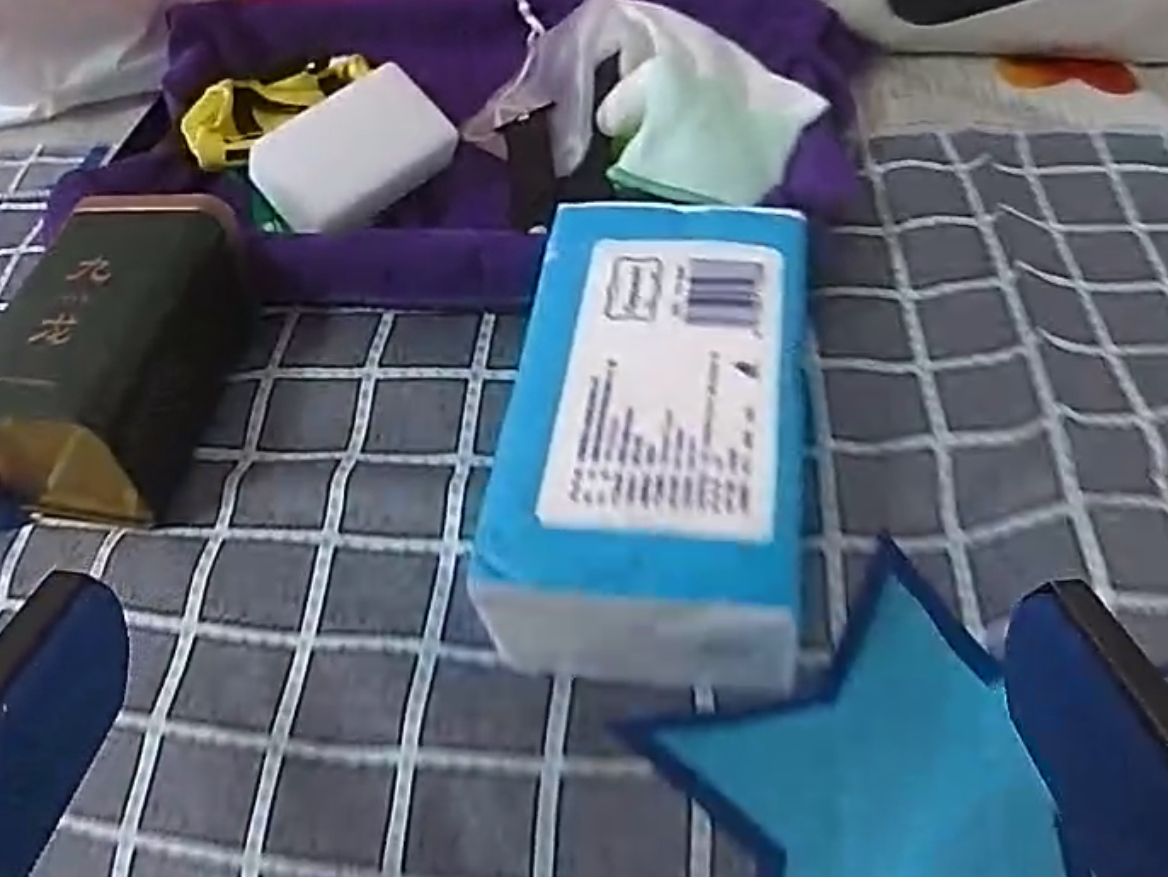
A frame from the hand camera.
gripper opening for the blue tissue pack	0.09 metres
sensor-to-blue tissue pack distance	0.27 metres
